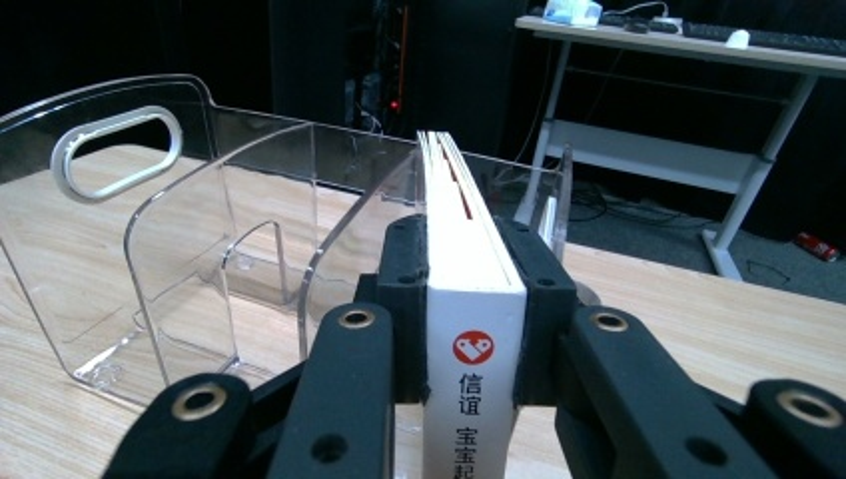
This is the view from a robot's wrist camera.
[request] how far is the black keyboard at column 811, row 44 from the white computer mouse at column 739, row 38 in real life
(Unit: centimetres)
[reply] The distance is about 17.3 cm.
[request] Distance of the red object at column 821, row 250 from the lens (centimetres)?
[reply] I'd say 174.2 cm.
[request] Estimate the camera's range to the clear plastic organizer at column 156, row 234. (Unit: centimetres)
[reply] Looks like 18.0 cm.
